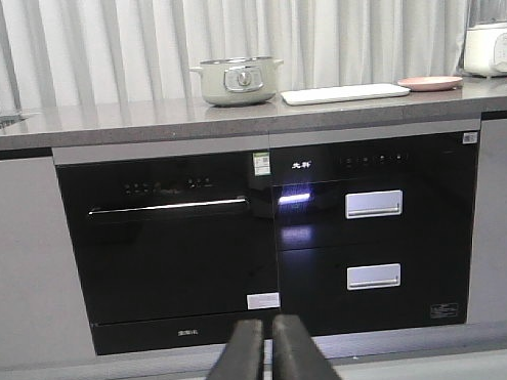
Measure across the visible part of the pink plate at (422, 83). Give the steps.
Physical size ≈ 19.7 cm
Opposite edges: (397, 83), (460, 83)
Apparent size = 460 − 397 = 63 px
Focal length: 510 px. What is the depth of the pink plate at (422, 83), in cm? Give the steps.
Distance = focal length × physical size / apparent size = 510 × 19.7 / 63 = 159.5 cm
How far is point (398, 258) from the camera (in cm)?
155.0
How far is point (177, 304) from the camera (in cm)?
156.0
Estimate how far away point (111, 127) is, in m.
1.371
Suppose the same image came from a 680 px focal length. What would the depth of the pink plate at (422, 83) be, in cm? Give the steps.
Distance = focal length × physical size / apparent size = 680 × 19.7 / 63 = 212.6 cm
